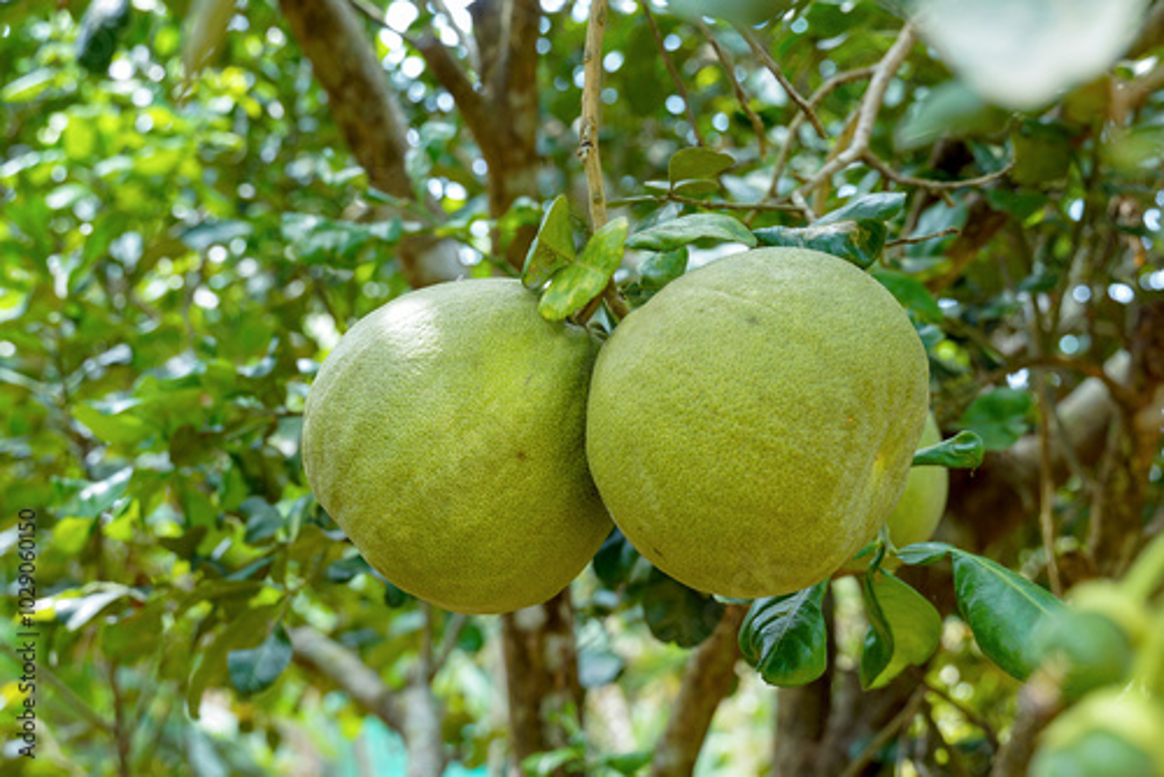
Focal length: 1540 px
- Camera-to-pair of pomelo fruit near (x=625, y=431) range (m)?
= 0.695
- which is nearer, the tree branch near (x=869, y=108) or the green leaf near (x=690, y=233)
= green leaf
- What's the depth of the pomelo fruit near (x=760, y=422) in this frame (m)?
= 0.669
- What's the depth of the spot at (x=210, y=419) in this frame (m)?
= 1.104
- So is the spot at (x=350, y=431) further from the camera than 0.4 meters, would you say? Yes or no?
= Yes.
- Compute the norm of the vector from the green leaf near (x=690, y=233) to the pair of pomelo fruit near (x=625, y=431). (in m)
= 0.115
- Which of the spot at (x=827, y=280) and the spot at (x=215, y=373) is at the greater distance from the camera?
= spot at (x=215, y=373)
- How far is the pomelo fruit near (x=760, y=422) away from the tree branch near (x=869, y=108) (m)?
= 0.318
